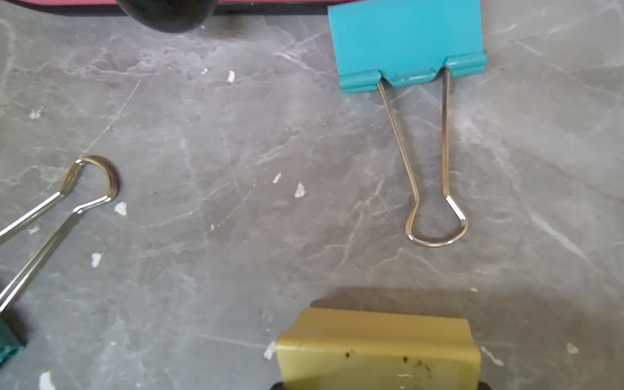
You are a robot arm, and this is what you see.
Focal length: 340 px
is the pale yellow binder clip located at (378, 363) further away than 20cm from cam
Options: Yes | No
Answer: No
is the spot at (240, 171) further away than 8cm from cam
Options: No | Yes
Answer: Yes
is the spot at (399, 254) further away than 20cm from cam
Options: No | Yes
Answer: No
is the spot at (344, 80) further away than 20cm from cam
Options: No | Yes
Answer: No
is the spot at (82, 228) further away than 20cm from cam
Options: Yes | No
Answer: No
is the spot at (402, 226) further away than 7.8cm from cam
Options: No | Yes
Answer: Yes
